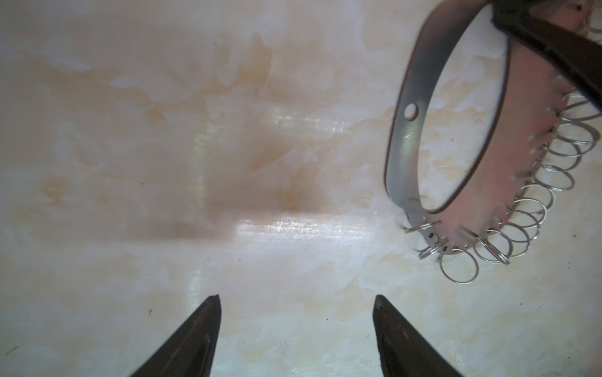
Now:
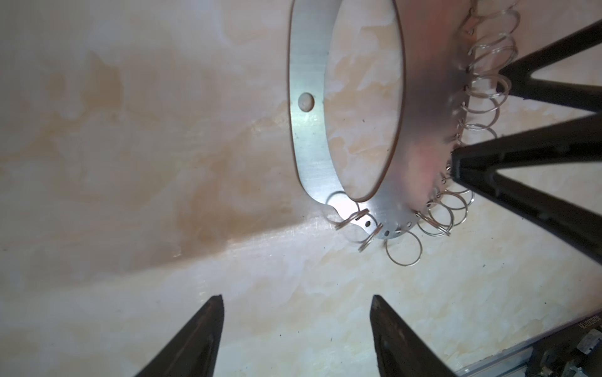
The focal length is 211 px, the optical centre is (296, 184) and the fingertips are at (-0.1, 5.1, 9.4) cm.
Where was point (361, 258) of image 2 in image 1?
[415, 266]
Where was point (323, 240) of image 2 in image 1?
[387, 241]
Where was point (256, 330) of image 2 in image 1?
[308, 309]
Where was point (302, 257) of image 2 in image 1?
[365, 252]
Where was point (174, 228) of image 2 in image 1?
[272, 197]
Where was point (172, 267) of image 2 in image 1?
[259, 232]
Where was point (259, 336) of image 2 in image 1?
[309, 314]
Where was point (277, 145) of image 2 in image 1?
[374, 145]
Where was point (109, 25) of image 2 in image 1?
[277, 14]
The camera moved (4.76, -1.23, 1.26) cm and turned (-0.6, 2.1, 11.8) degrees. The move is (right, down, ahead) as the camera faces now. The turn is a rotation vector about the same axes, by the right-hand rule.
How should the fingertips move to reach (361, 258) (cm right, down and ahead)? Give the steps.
Same point in image 1: (415, 266)
Lens distortion: small
Without the rotation = (415, 266) rotated by (0.6, -2.1, -11.8) degrees = (418, 237)
Parallax in x = 418 − 361 = 57 px
Pixels from centre = 418 − 296 = 122 px
Depth = (focal length × move right − pixels from centre × move ahead) / parallax = (211 × 4.76 − 122 × 1.26) / 57 = (1004.36 − 153.72) / 57 = 850.64 / 57 = 14.9 cm
Right of the camera ≈ 4.6 cm
Down from the camera ≈ 4.8 cm
Offset = (right, down, depth) − fingertips = (4.6, 4.8, 14.9) − (-0.1, 5.1, 9.4) = (4.7, -0.3, 5.5) cm
Between the fingers? no
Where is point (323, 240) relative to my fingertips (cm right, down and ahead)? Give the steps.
Same point in image 1: (387, 241)
Lens distortion: small
Without the rotation = (387, 241) rotated by (0.6, -2.1, -11.8) degrees = (387, 219)
Parallax in x = 387 − 323 = 64 px
Pixels from centre = 387 − 296 = 91 px
Depth = (focal length × move right − pixels from centre × move ahead) / parallax = (211 × 4.76 − 91 × 1.26) / 64 = (1004.36 − 114.66) / 64 = 889.7 / 64 = 13.9 cm
Right of the camera ≈ 1.7 cm
Down from the camera ≈ 3.4 cm
Offset = (right, down, depth) − fingertips = (1.7, 3.4, 13.9) − (-0.1, 5.1, 9.4) = (1.8, -1.7, 4.5) cm
Between the fingers? no
